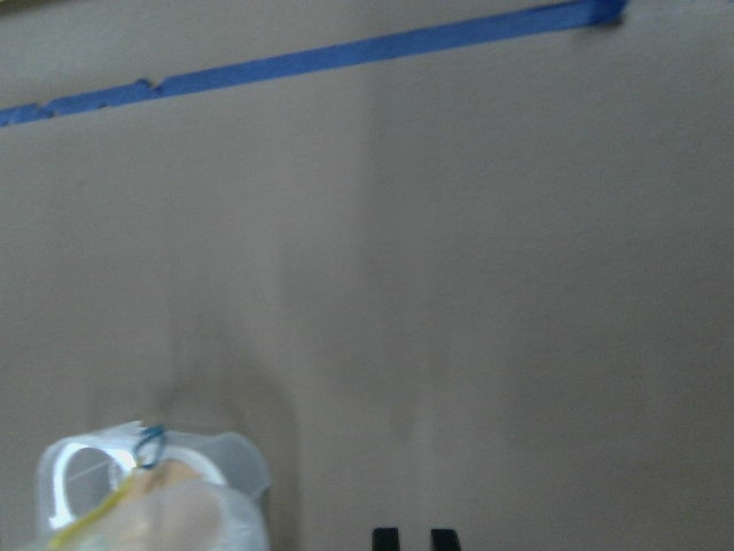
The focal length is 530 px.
**Question:** Depth reading at the spot at (287, 293)? Give it in cm.
**Answer:** 24

**Question:** Depth reading at the spot at (601, 327)? Give it in cm.
**Answer:** 19

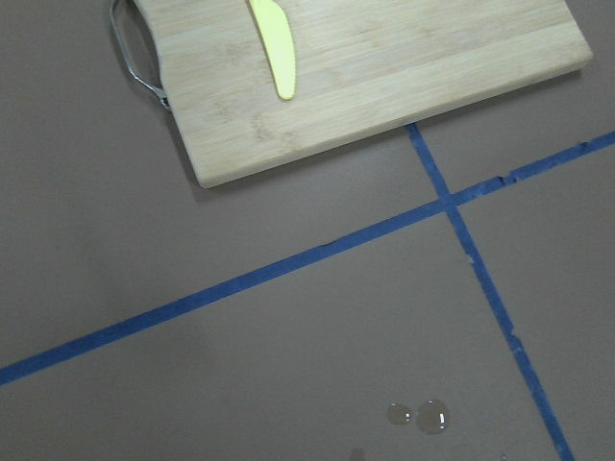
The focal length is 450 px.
**Question:** Depth reading at the spot at (55, 180)? Give it in cm.
**Answer:** 30

**Question:** Depth reading at the spot at (357, 293)? Give it in cm.
**Answer:** 31

